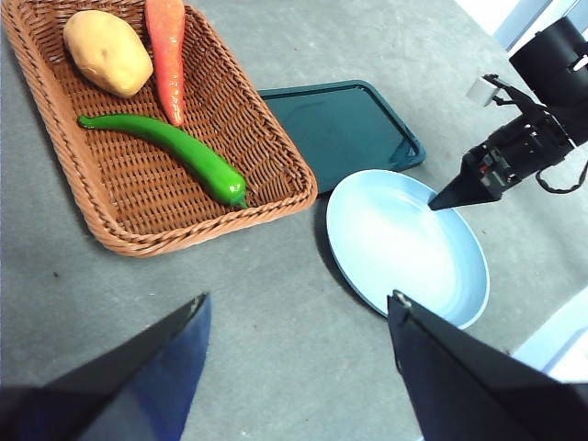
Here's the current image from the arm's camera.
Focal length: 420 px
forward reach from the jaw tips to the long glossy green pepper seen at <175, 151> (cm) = 26.6
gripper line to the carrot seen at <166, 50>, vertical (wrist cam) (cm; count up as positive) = 8.4
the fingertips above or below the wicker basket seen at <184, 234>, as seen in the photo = below
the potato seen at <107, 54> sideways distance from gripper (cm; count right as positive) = -17.3
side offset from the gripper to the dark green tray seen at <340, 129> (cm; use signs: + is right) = 5.2
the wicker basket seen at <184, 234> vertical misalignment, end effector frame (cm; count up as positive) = -4.4
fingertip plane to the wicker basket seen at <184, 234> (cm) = 16.6
